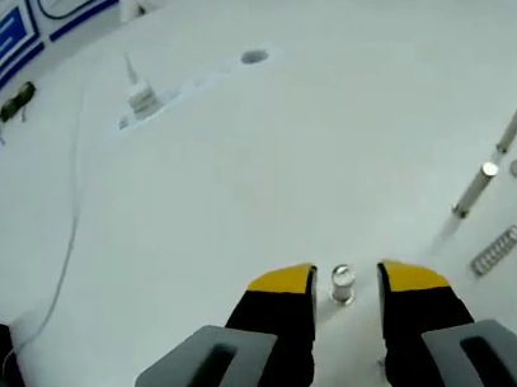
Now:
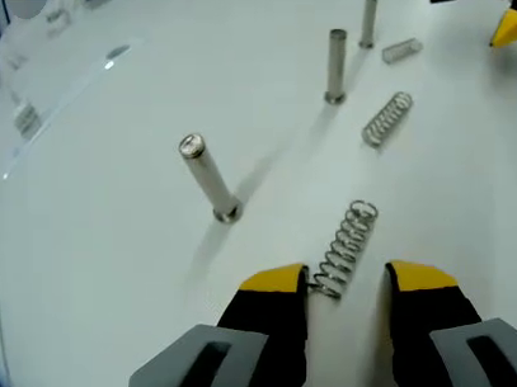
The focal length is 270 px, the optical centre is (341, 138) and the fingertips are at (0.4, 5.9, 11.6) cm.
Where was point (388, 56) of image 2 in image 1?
[516, 168]
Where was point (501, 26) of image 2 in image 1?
out of view
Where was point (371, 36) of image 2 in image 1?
[509, 143]
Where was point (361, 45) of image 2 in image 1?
[498, 148]
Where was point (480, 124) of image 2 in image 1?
out of view
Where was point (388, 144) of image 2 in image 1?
[490, 271]
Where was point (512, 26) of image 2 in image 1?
out of view
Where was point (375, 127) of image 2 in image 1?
[485, 260]
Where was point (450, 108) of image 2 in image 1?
out of view
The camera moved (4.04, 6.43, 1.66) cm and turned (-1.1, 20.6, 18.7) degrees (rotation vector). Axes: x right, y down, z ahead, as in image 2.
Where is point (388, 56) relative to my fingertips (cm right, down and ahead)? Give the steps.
Same point in image 1: (516, 168)
Lens distortion: noticeable, but triangulation still works here
With the camera's turn undone = (516, 168) rotated by (1.1, -20.6, -18.7) degrees = (401, 124)
Parallax in y = 124 − 56 = 68 px
Pixels from centre = 124 − 138 = -14 px
Depth = (focal length × move down − pixels from centre × move ahead) ÷ parallax = (270 × 6.43 − (-14) × 1.66) ÷ 68 = (1736.1 − (-23.24)) ÷ 68 = 1759.34 ÷ 68 = 25.9 cm
Right of the camera ≈ 4.7 cm
Down from the camera ≈ -8.2 cm
From the fingertips = (right, down, depth) − fingertips = (4.7, -8.2, 25.9) − (0.4, 5.9, 11.6) = (4.3, -14.1, 14.3) cm
If I closed now, would that point be between the fingertips? no
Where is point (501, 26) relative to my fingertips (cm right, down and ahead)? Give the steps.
Same point in image 1: out of view, so can't triangulate
Estimated depth ≈ 20.3 cm
Right of the camera ≈ 14.8 cm
Down from the camera ≈ -10.5 cm
From the fingertips = (right, down, depth) − fingertips = (14.8, -10.5, 20.3) − (0.4, 5.9, 11.6) = (14.4, -16.4, 8.7) cm
If I closed now, would that point be between the fingertips? no
